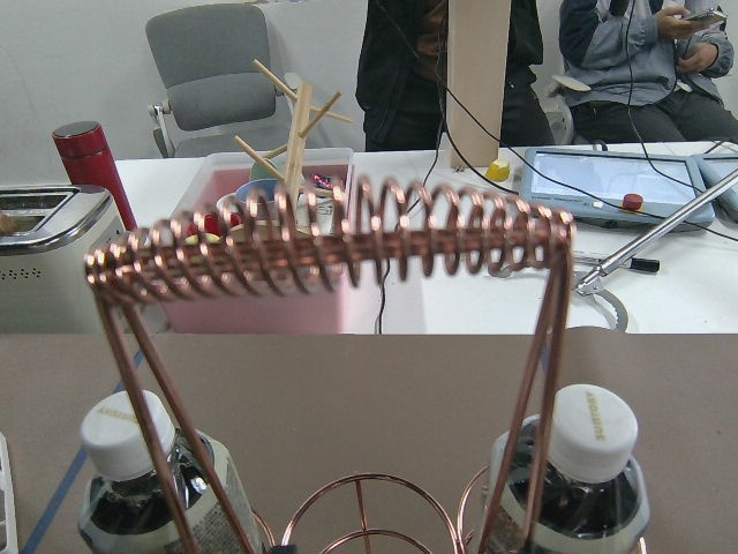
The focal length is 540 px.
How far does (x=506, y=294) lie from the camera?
746 millimetres

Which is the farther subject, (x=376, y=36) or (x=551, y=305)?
(x=376, y=36)

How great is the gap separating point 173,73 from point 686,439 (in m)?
2.110

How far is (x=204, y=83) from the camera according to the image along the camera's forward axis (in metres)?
2.083

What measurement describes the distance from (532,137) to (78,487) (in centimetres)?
114.9

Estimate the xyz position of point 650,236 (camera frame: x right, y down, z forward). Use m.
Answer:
(0.408, -0.064, 0.777)

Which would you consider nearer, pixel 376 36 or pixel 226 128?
pixel 376 36

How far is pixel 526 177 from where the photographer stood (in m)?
0.955

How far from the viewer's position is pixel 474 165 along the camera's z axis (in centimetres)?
105.4

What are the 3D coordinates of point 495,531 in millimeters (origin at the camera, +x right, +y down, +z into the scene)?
(52, 104, 222)

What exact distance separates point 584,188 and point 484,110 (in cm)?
23.8

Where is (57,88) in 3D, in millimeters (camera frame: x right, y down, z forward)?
(-1318, -809, 2253)

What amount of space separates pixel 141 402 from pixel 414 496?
1.030 ft

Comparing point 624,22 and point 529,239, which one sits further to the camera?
point 624,22

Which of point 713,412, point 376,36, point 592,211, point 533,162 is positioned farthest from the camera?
point 376,36

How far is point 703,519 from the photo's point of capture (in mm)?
373

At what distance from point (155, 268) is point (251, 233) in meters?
0.021

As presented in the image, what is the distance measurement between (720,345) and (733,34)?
7.212ft

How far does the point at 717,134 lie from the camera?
1646 millimetres

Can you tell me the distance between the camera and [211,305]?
65.2 cm

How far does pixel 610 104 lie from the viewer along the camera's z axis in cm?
177.6

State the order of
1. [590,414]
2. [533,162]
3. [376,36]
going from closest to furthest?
[590,414] → [533,162] → [376,36]

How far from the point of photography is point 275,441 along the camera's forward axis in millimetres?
448
